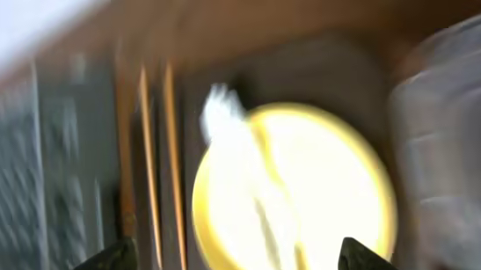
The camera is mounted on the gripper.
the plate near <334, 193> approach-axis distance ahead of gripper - 134 mm
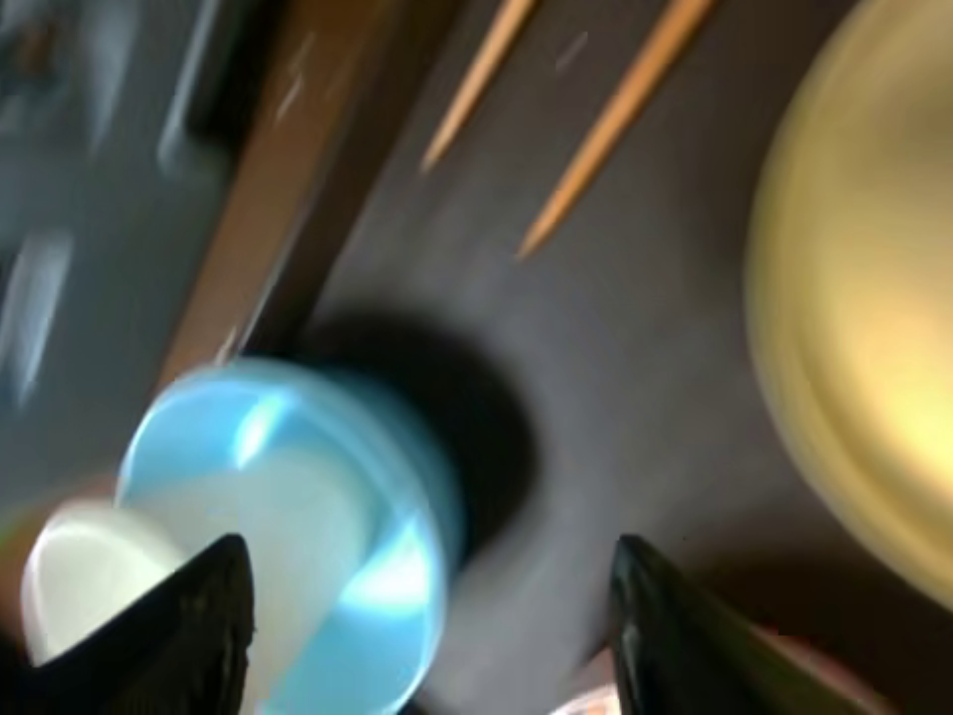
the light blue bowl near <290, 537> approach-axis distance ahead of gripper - 85 mm
